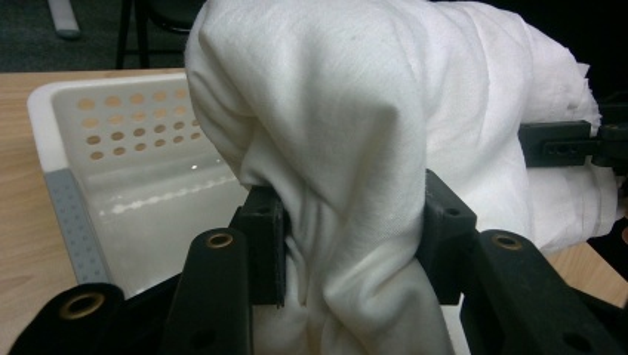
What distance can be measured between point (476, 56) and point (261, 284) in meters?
0.10

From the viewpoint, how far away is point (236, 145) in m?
0.10

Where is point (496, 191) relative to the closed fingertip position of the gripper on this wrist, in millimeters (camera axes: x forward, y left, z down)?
(11, -62, -2)

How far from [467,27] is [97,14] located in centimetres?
160.4

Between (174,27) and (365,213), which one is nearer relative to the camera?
(365,213)

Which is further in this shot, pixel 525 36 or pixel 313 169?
pixel 525 36

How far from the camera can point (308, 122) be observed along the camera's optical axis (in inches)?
3.02

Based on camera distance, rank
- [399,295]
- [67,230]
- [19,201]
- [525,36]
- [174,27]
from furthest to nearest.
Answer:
[174,27] → [19,201] → [525,36] → [67,230] → [399,295]

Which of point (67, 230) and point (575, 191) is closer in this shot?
point (67, 230)

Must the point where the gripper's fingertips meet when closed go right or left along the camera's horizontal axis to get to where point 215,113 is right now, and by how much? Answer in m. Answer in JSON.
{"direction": "left", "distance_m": 0.037}

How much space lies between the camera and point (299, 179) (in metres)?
0.09

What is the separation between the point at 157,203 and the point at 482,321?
0.822 feet

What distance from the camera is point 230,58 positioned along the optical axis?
0.08 metres

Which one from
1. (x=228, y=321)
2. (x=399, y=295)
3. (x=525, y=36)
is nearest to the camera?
(x=228, y=321)

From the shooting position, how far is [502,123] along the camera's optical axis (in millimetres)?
126

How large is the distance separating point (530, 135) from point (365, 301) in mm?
157

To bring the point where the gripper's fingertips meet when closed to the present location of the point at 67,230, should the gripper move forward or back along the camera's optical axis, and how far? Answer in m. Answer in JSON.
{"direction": "forward", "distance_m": 0.034}

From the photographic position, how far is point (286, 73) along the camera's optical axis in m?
0.08

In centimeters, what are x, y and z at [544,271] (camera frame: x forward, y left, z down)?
(6.1, -4.4, 1.8)

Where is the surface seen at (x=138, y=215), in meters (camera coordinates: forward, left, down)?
(0.247, 0.135, 0.029)

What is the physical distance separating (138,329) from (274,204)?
0.04 meters

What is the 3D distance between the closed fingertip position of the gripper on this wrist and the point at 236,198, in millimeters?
190

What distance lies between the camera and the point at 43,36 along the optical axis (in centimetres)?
111.4

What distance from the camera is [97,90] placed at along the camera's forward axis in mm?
210

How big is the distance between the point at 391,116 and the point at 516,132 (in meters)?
0.11

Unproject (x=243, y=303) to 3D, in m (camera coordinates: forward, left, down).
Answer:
(0.055, 0.012, 0.022)

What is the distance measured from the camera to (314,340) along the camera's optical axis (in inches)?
3.52
